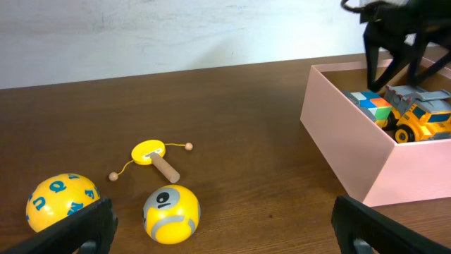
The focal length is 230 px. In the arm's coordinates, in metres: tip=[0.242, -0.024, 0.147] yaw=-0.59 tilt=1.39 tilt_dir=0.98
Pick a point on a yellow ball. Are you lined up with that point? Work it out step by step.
Yellow ball: at (66, 192)
Where the gripper would land if lowered vertically: below the image
Offset right in the image: about -0.159 m
Offset up in the image: about 0.085 m
Image right, in the arm's axes = (cos(yaw), sin(yaw)) = (cos(-0.59), sin(-0.59)) = (0.831, -0.556)
Image up, in the arm's axes = (-sin(yaw), cos(yaw)) = (0.556, 0.831)
Move = offset right * image right + offset up * image up = -0.159 * (0.831, -0.556) + 0.085 * (0.556, 0.831) = (-0.085, 0.159) m
Goal = tip + move = (0.242, -0.024) + (-0.085, 0.159) = (0.157, 0.135) m
Distance to move = sqrt((-0.085)^2 + 0.159^2) = 0.180 m
Lined up (within 0.02 m)? 0.180 >= 0.02, so no
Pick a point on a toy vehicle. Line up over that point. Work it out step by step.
Toy vehicle: at (420, 113)
Where the gripper would land if lowered vertically: below the image
Offset right in the image: about 0.270 m
Offset up in the image: about 0.210 m
Image right, in the arm's axes = (cos(yaw), sin(yaw)) = (cos(-0.59), sin(-0.59)) = (0.831, -0.556)
Image up, in the arm's axes = (-sin(yaw), cos(yaw)) = (0.556, 0.831)
Move = offset right * image right + offset up * image up = 0.270 * (0.831, -0.556) + 0.210 * (0.556, 0.831) = (0.341, 0.024) m
Goal = tip + move = (0.242, -0.024) + (0.341, 0.024) = (0.583, 0.000) m
Distance to move = sqrt(0.341^2 + 0.024^2) = 0.342 m
Lined up already (within 0.02 m)? 0.342 >= 0.02, so no
